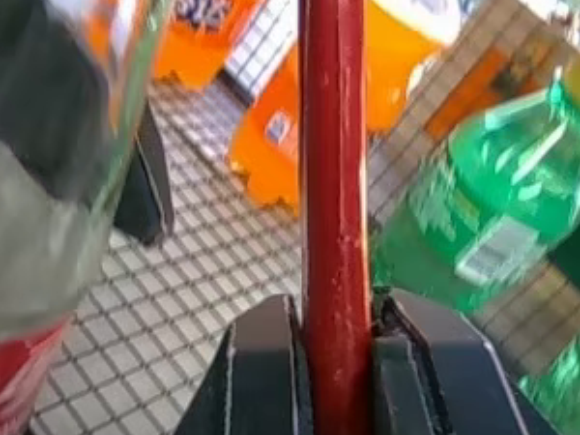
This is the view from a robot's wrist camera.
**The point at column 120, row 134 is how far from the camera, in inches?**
Roughly 4.9 inches from the viewpoint.

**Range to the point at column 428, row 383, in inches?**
Roughly 2.9 inches.

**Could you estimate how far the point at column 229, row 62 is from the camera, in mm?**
The depth is 473 millimetres.

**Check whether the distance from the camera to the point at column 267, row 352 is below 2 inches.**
No

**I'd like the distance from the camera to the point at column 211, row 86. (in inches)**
I'd say 17.9 inches.

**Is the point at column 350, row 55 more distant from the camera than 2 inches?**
Yes

